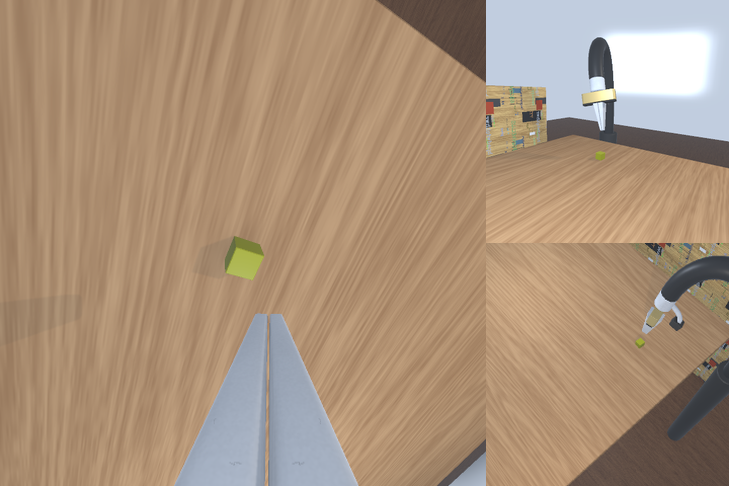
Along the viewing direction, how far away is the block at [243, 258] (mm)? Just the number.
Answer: 168
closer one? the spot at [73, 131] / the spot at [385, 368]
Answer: spot at [73, 131]
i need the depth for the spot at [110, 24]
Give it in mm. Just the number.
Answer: 131
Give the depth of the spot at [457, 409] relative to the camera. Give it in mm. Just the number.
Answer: 354
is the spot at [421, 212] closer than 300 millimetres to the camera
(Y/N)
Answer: Y.
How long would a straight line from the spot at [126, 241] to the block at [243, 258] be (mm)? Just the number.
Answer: 87
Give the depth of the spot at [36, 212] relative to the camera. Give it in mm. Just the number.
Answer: 168
